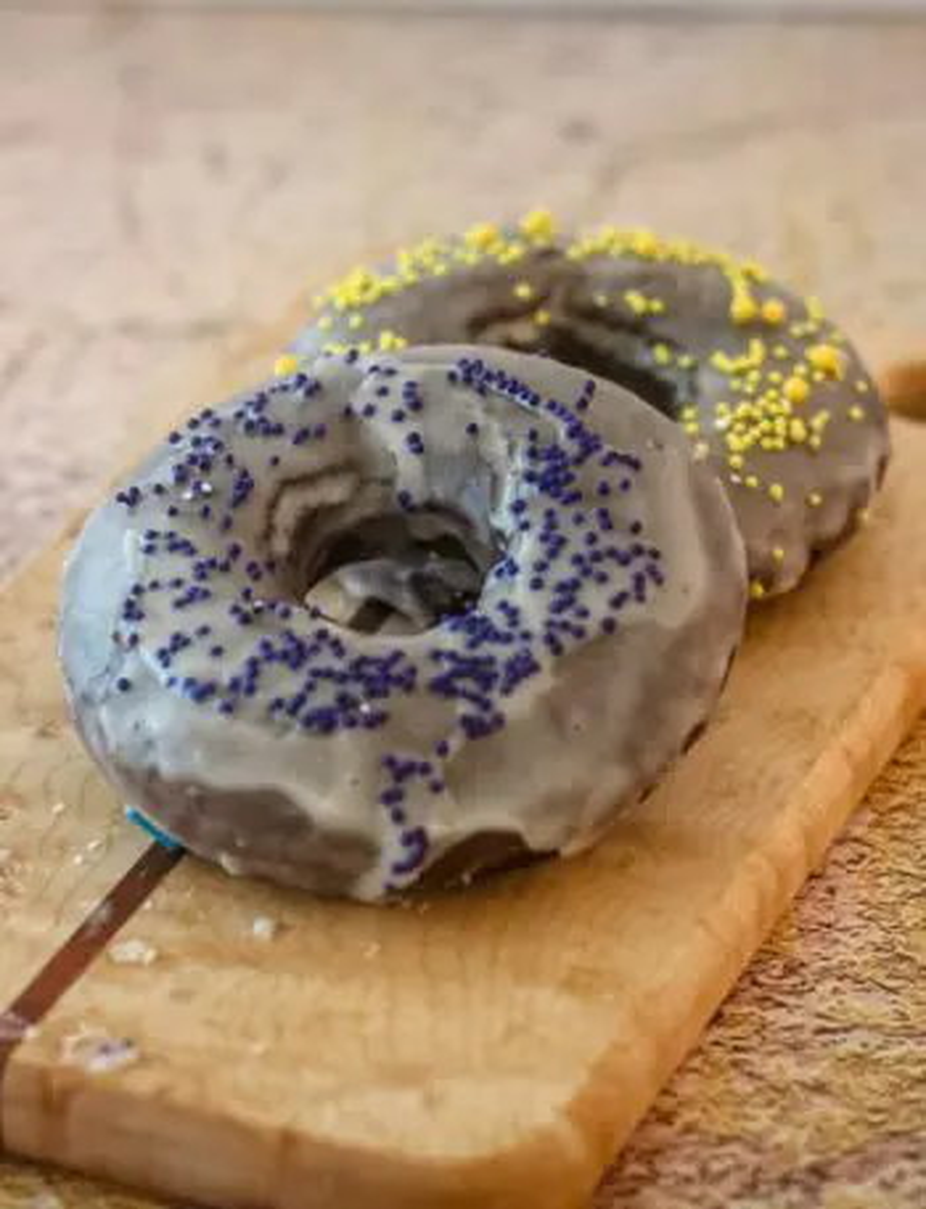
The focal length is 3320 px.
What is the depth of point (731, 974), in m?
0.40
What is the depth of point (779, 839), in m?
0.41
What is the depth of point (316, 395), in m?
0.43
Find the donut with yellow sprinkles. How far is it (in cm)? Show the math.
Location: (660, 353)
Edge pixels: (358, 268), (887, 458)
Size in the image = √((887 - 358)² + (458 - 268)²) = 562 px
Physical size ≈ 8.0 cm
Depth = focal length · physical size / size in the image = 3320 · 8.0 / 562 = 47.3 cm
